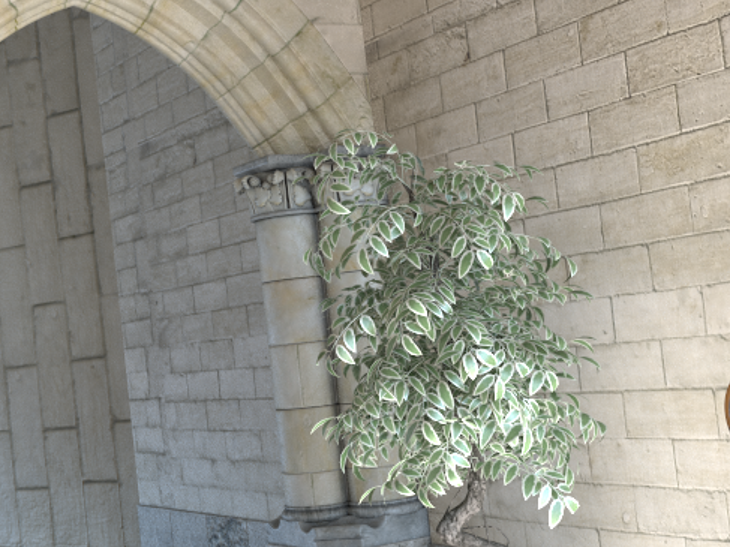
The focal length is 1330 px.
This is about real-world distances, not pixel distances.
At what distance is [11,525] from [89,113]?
93.0 inches

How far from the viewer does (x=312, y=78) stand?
187 inches

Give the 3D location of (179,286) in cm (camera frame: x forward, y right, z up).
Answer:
(633, -89, -6)

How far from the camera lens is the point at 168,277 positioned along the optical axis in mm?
6417

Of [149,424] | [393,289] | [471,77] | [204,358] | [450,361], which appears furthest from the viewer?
[149,424]

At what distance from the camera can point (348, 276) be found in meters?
4.73

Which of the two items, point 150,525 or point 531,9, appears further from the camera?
point 150,525

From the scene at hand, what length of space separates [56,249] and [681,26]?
4.35 m

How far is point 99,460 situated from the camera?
7029mm

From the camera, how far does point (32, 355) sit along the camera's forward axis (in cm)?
725

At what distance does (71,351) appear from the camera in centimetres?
711

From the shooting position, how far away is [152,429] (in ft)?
22.0

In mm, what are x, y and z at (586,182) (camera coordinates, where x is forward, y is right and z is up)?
(3986, 646, 269)

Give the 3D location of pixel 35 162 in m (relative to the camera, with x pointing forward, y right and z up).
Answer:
(7.22, -1.82, 0.62)

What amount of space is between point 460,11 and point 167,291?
2580 mm

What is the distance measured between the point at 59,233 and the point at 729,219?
4.43m

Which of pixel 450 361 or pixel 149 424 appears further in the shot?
pixel 149 424

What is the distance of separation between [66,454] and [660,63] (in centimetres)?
447

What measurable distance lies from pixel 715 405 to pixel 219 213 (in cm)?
284

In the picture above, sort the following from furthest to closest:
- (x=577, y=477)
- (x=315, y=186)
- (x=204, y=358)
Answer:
(x=204, y=358), (x=315, y=186), (x=577, y=477)

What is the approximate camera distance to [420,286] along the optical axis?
11.1 feet

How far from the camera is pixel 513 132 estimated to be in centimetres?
424
